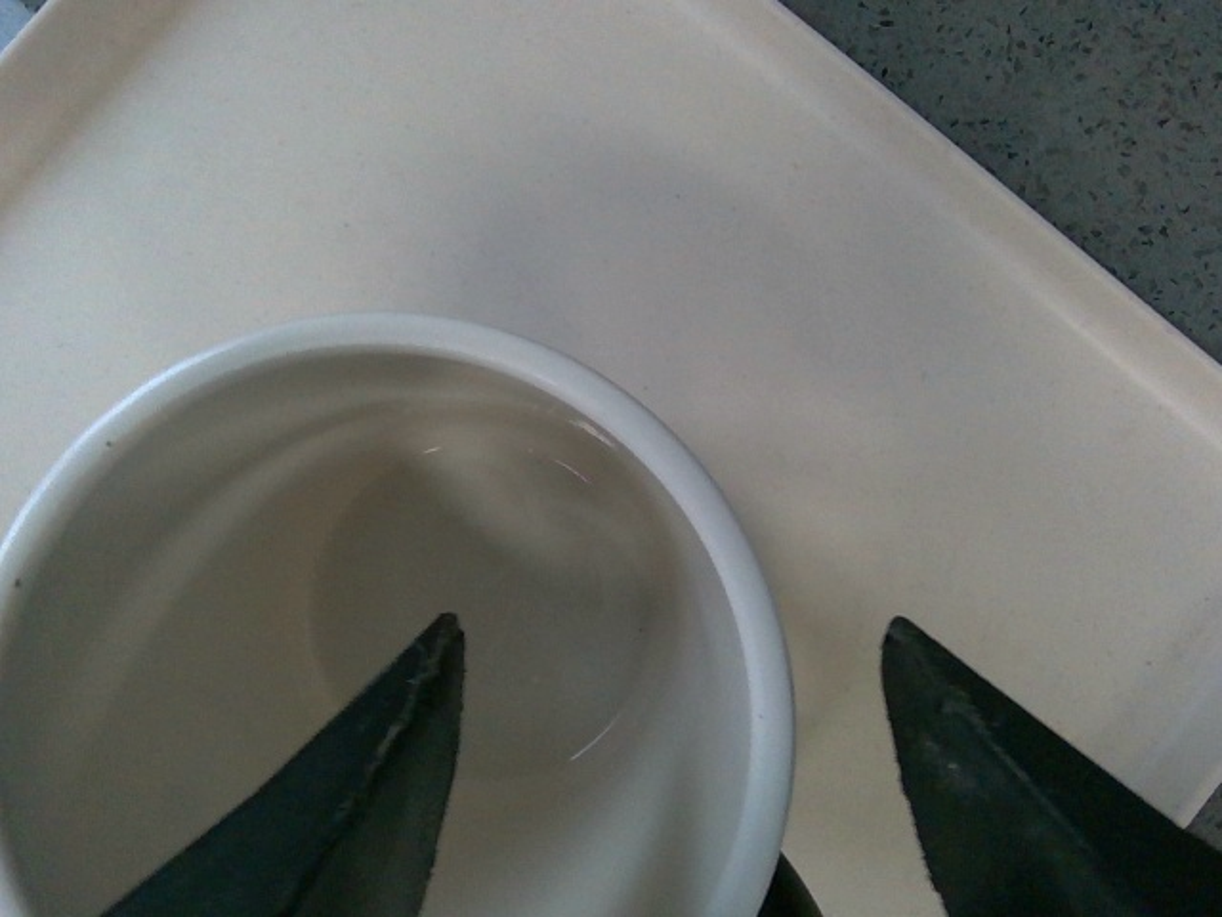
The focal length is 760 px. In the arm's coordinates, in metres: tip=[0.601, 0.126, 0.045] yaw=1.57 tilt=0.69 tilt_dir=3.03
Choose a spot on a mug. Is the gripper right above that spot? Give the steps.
Mug: at (573, 497)
Going straight down, the gripper lands at: (671, 638)
Offset right in the picture ~ -0.010 m
Offset up in the picture ~ 0.027 m
Picture right, in the arm's axes = (cos(yaw), sin(yaw)) = (cos(1.57), sin(1.57)) = (0.001, 1.000)
Picture up, in the arm's axes = (-sin(yaw), cos(yaw)) = (-1.000, 0.001)
Move = offset right * picture right + offset up * picture up = -0.010 * (0.001, 1.000) + 0.027 * (-1.000, 0.001) = (-0.027, -0.010) m
New position = tip + move = (0.601, 0.126) + (-0.027, -0.010) = (0.574, 0.116) m
Length of the move = sqrt((-0.027)**2 + (-0.010)**2) = 0.029 m
Lined up (within 0.02 m)? 0.029 >= 0.02, so no
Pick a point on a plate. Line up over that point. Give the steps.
Plate: at (917, 383)
Going straight down, the gripper lands at: (671, 638)
Offset right in the picture ~ 0.069 m
Offset up in the picture ~ 0.055 m
Picture right, in the arm's axes = (cos(yaw), sin(yaw)) = (cos(1.57), sin(1.57)) = (0.001, 1.000)
Picture up, in the arm's axes = (-sin(yaw), cos(yaw)) = (-1.000, 0.001)
Move = offset right * picture right + offset up * picture up = 0.069 * (0.001, 1.000) + 0.055 * (-1.000, 0.001) = (-0.055, 0.069) m
New position = tip + move = (0.601, 0.126) + (-0.055, 0.069) = (0.546, 0.195) m
Length of the move = sqrt((-0.055)**2 + 0.069**2) = 0.088 m
Lined up before the move (within 0.02 m)? 0.088 >= 0.02, so no
